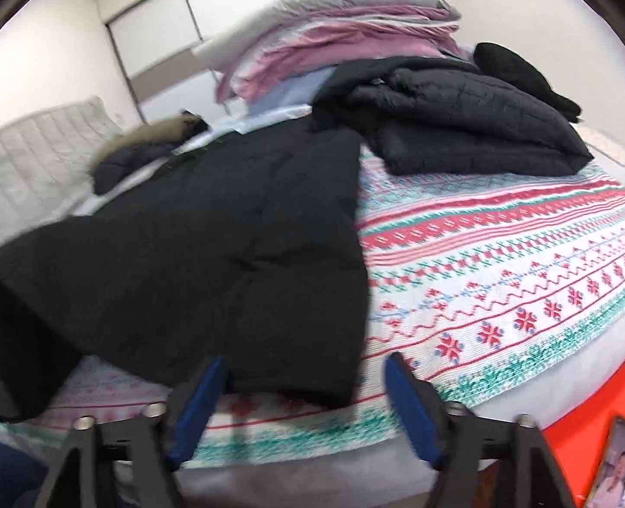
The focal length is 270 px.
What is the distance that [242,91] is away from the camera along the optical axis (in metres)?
0.72

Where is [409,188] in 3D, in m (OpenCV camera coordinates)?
(0.095, -0.066, 0.247)

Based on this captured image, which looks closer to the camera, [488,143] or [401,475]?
[401,475]

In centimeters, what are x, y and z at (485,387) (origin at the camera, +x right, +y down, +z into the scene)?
(8.6, 6.2, 9.8)

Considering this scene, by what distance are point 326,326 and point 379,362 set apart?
0.108 feet

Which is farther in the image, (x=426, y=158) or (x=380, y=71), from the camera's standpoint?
(x=380, y=71)

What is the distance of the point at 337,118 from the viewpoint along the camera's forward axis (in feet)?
1.34

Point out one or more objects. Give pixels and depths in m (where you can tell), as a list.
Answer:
- folded dark quilted jacket (469,120): 0.210 m
- phone (613,471)

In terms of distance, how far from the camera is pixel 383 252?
18.4 cm

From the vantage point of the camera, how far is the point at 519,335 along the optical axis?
0.11m

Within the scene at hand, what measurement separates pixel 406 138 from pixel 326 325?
23.2cm

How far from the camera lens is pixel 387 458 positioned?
0.09 metres

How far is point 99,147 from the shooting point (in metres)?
1.14

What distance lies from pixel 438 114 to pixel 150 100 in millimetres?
2613

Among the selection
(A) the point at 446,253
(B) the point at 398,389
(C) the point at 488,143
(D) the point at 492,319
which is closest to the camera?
(B) the point at 398,389

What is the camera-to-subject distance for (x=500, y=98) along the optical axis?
189 millimetres

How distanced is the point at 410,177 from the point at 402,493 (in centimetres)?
27.2

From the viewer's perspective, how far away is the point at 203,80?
1.84 m
